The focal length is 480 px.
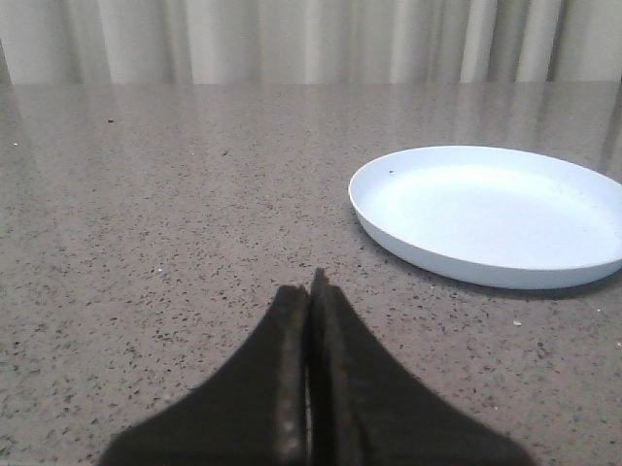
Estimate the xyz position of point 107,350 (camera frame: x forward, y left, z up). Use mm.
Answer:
(218, 93, -63)

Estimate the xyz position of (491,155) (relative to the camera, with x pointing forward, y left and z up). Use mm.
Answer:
(397, -149, 46)

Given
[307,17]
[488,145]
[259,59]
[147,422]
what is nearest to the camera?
[147,422]

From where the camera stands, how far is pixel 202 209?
0.35 m

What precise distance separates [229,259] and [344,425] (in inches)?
8.76

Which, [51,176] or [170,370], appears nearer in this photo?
[170,370]

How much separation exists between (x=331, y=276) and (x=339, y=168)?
16.8 cm

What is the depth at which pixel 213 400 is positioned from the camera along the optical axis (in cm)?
6.8

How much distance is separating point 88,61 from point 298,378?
0.81 meters

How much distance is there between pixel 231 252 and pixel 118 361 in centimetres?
9.7

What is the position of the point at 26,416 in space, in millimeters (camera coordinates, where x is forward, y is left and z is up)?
(186, 111, -79)

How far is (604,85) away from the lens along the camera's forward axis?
2.310 ft

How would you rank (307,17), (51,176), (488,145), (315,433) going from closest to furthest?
(315,433)
(51,176)
(488,145)
(307,17)

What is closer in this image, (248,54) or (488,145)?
(488,145)

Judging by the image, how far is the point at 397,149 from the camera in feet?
1.52

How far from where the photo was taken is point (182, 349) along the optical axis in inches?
8.56

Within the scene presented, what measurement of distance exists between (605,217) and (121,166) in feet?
1.26

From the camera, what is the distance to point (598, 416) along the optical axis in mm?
183

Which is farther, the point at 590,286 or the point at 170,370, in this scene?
the point at 590,286

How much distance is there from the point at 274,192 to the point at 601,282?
0.735 feet

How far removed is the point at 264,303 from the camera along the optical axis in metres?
0.25

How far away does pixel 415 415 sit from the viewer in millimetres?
67

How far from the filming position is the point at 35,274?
274 millimetres
